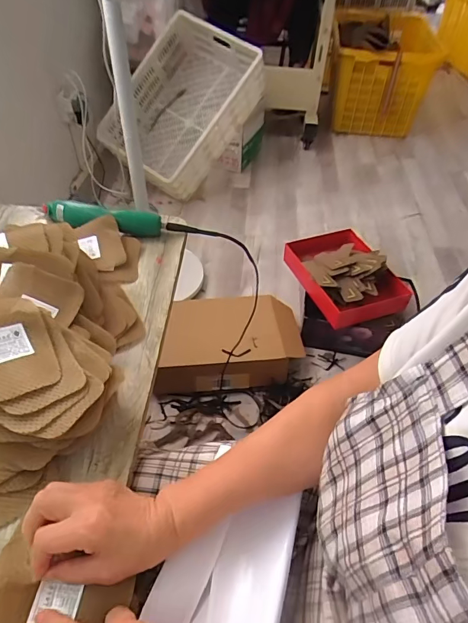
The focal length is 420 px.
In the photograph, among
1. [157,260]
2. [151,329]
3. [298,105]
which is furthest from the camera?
[298,105]

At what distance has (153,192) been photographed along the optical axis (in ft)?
6.217

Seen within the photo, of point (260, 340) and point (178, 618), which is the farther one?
point (260, 340)

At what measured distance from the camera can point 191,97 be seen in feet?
6.491

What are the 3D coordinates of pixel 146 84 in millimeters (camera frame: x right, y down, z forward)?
(-380, -976, 1886)

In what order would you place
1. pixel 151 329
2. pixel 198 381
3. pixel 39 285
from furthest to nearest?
pixel 198 381
pixel 151 329
pixel 39 285

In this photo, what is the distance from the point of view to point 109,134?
1776 millimetres

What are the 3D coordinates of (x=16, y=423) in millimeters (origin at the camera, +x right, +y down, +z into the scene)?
(-203, 105, 384)

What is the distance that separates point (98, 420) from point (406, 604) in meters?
0.317

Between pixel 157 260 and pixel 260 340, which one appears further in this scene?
pixel 260 340

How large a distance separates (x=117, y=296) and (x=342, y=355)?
0.825 metres

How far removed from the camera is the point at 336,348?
4.158 feet

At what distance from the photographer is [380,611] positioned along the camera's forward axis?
227 mm

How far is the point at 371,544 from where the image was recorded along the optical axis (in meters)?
0.243

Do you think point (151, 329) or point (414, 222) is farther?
point (414, 222)

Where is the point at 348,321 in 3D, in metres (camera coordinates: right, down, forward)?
(0.318, 0.031, 1.167)

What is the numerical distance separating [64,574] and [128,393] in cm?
21.5

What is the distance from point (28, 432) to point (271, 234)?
1.432 metres

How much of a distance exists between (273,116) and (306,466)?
7.266 ft

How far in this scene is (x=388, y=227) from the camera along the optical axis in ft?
5.873

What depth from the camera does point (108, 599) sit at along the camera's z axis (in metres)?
0.359

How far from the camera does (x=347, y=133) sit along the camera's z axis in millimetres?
2422

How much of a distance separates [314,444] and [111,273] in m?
0.429
